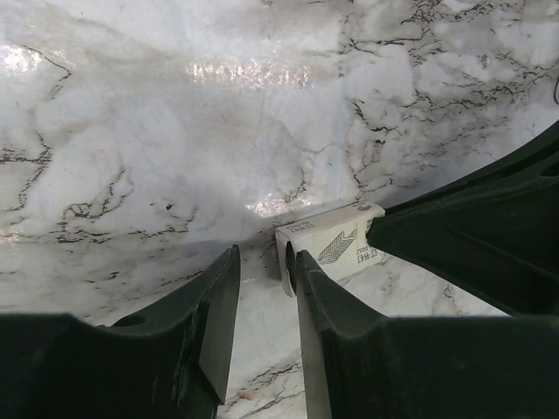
Q1. Of pixel (254, 264) and pixel (127, 301), which lies nearer to the camera? Answer in a sentence.
A1. Out of pixel (254, 264) and pixel (127, 301), closest to the camera is pixel (127, 301).

Q2. Tell me the distance from the viewpoint to pixel (438, 52). Tell me briefly.
A2. Measured from the camera, pixel (438, 52) is 17.8 centimetres away.

Q3. Where along the depth axis is pixel (368, 64), counting from the camera? Tell me briefly.
A3. The photo places pixel (368, 64) at a depth of 16.1 centimetres.

Q4. Pixel (73, 179) or pixel (300, 83): which one is farther away from the camera? Answer in a sentence.
A4. Comparing pixel (300, 83) and pixel (73, 179), the more distant object is pixel (300, 83).

